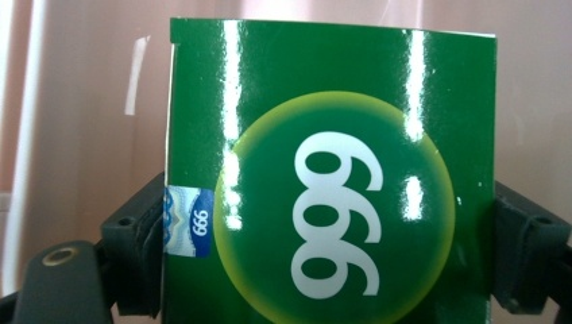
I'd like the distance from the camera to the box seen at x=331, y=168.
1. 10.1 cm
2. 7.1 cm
2.
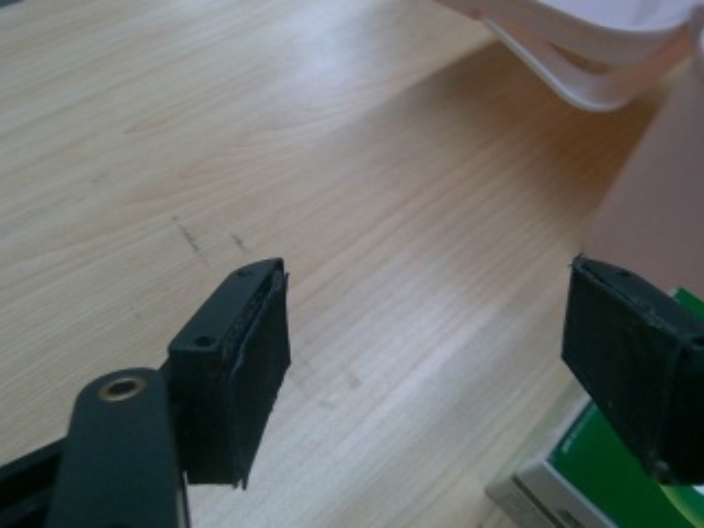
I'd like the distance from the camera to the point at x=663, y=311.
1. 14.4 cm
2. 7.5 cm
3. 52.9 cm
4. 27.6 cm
2.
